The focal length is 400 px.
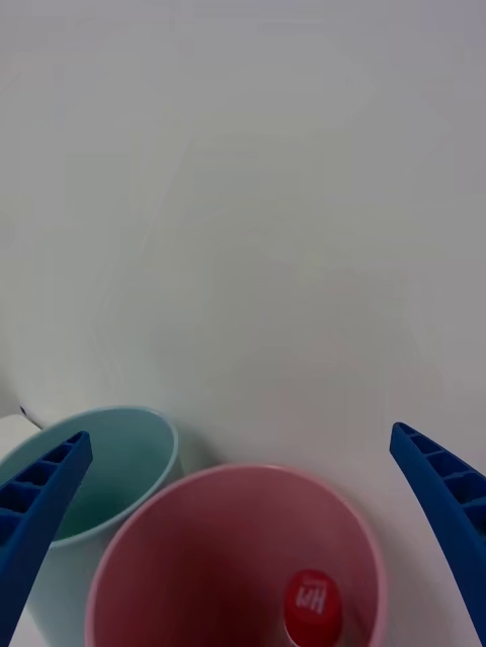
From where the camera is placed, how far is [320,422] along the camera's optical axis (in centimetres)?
27.3

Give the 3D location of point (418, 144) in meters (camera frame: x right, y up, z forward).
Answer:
(0.079, 0.080, 0.173)

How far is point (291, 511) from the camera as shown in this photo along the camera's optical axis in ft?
0.946

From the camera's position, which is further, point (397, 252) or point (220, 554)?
point (220, 554)

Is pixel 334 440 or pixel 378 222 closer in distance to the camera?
pixel 378 222

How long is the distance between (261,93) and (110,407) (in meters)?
0.316

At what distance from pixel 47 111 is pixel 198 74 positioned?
19.9 centimetres

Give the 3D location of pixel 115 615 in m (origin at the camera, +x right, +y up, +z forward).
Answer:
(-0.072, -0.169, 0.229)

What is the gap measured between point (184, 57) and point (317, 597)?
0.320 m

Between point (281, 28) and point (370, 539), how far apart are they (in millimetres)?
277

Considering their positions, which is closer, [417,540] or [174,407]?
[417,540]

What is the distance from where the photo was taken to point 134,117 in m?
0.285

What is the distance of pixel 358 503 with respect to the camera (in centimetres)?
27.8

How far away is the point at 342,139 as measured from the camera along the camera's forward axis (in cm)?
19.4

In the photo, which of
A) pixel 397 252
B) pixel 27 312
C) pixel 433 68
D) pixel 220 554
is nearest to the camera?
pixel 433 68

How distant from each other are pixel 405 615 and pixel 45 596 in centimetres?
26.0

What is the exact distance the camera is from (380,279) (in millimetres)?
208

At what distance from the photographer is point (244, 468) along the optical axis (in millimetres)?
295

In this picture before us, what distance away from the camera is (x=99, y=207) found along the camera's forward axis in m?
0.357

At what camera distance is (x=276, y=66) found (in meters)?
0.203

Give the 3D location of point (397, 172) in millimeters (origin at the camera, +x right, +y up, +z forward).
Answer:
(73, 72, 183)

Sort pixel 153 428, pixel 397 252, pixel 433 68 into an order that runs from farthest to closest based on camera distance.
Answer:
1. pixel 153 428
2. pixel 397 252
3. pixel 433 68

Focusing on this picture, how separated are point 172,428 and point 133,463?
0.091 metres
